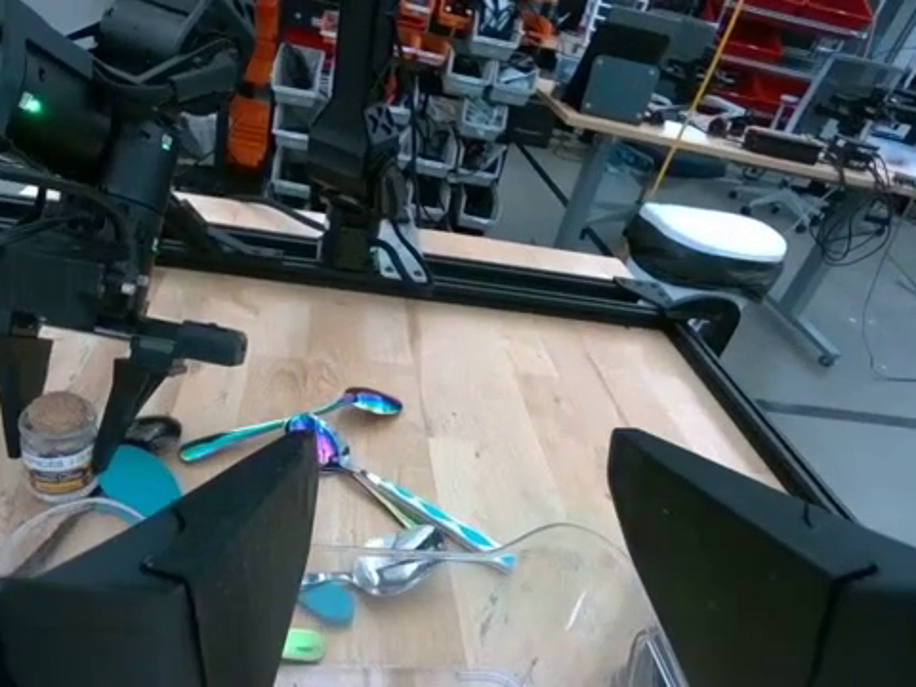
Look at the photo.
Question: By how much should the gripper move forward to bring its tips level with the spice jar located at (56,445)? No need to be exact.
Answer: about 203 millimeters

Question: I need to line up with the spice jar located at (56,445). How far sideways? No need to be exact.
Answer: left 203 millimeters

